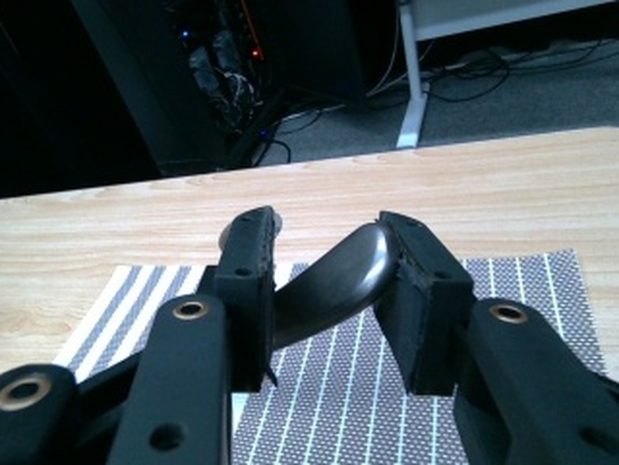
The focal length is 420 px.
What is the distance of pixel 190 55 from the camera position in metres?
1.528

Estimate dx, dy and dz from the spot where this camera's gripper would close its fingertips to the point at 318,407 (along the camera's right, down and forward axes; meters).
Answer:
(0.000, 0.074, 0.080)

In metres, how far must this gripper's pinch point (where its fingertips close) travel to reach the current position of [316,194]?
0.209

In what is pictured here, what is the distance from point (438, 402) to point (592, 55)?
1.850m

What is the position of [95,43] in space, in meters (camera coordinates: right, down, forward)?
(-0.619, -0.547, 1.182)

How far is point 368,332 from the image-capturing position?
215 mm

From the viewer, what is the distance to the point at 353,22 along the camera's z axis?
1360 millimetres

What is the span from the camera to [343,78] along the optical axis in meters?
1.561

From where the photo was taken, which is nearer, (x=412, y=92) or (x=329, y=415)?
(x=329, y=415)

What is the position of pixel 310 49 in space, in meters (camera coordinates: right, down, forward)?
(0.003, -0.707, 1.622)

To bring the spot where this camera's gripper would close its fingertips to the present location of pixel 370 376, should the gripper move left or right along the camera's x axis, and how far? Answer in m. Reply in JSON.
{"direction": "right", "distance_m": 0.024}

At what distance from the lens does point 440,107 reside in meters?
1.625

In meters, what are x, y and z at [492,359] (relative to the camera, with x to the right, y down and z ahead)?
(0.027, 0.018, 0.062)

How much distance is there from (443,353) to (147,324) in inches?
9.14

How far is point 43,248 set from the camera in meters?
0.387

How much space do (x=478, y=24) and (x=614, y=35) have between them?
23.25 inches

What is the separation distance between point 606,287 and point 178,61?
1407 millimetres

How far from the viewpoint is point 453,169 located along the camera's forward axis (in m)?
0.292

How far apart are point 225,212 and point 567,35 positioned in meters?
1.854

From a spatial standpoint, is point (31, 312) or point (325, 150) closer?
point (31, 312)

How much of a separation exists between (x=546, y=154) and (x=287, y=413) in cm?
22.6

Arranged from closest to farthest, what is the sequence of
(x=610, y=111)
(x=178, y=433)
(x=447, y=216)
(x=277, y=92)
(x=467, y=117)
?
1. (x=178, y=433)
2. (x=447, y=216)
3. (x=610, y=111)
4. (x=467, y=117)
5. (x=277, y=92)

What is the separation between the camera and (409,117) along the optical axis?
156.6 cm

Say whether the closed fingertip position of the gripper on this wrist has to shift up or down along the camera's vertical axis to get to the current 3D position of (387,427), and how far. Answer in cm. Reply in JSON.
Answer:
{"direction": "down", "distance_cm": 7.5}

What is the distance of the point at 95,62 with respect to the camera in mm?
1205

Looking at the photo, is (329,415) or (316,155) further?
(316,155)

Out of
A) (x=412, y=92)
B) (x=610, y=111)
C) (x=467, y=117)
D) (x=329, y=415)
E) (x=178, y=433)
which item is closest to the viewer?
(x=178, y=433)
